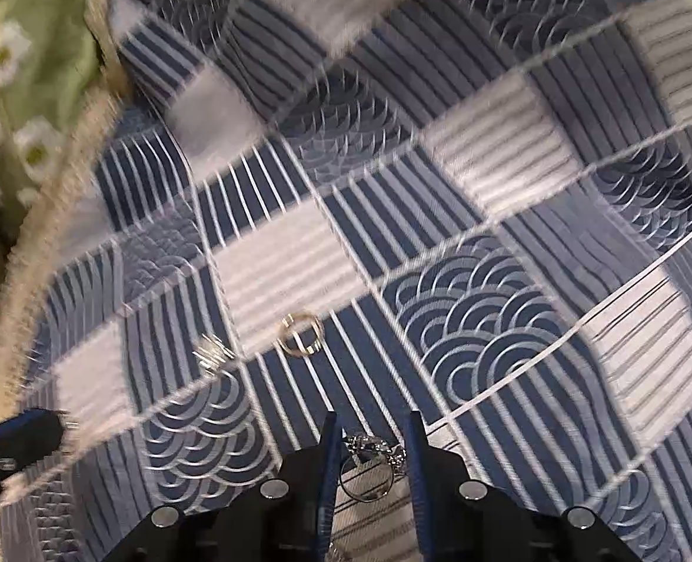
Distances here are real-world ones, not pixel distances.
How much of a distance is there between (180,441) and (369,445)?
97mm

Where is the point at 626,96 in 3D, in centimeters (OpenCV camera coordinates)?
(15.2, -11.1, 13.7)

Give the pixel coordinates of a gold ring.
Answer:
(300, 332)

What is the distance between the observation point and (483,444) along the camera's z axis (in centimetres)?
13.1

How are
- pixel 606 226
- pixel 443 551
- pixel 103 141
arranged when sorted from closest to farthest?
1. pixel 443 551
2. pixel 606 226
3. pixel 103 141

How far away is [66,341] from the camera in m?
0.208

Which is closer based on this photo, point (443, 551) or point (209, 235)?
point (443, 551)

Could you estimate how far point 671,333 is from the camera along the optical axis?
130mm

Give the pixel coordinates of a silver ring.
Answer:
(369,469)

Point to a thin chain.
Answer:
(334, 561)

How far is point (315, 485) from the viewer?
0.074m

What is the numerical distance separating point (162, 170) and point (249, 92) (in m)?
0.093

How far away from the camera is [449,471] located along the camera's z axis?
78 mm

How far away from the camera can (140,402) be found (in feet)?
0.564

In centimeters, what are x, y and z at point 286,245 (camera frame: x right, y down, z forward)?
(-3.4, -2.1, 20.2)

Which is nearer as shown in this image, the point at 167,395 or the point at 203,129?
the point at 167,395

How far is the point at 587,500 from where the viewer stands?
4.18 inches

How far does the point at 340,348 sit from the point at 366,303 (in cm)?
2.5

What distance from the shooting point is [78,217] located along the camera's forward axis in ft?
0.702

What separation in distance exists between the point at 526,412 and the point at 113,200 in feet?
0.970
